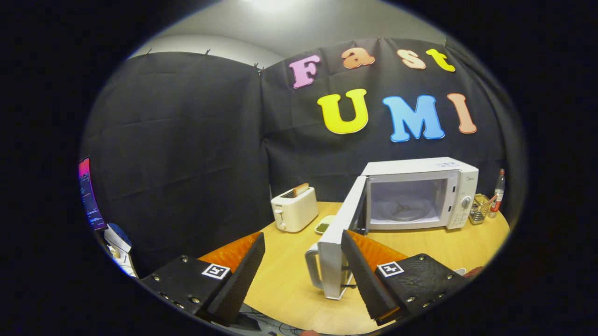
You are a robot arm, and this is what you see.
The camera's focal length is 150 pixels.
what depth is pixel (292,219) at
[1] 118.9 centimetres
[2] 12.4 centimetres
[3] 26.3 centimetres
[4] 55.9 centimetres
[4]
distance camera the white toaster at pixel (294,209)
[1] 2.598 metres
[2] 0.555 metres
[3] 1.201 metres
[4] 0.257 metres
[2]
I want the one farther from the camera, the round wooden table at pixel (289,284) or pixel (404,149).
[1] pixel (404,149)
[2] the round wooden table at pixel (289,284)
[1]
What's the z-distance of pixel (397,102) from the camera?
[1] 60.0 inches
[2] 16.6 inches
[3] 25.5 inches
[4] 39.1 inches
[3]
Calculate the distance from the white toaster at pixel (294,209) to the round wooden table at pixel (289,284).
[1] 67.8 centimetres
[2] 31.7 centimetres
[2]
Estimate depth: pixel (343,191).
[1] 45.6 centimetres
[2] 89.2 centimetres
[2]
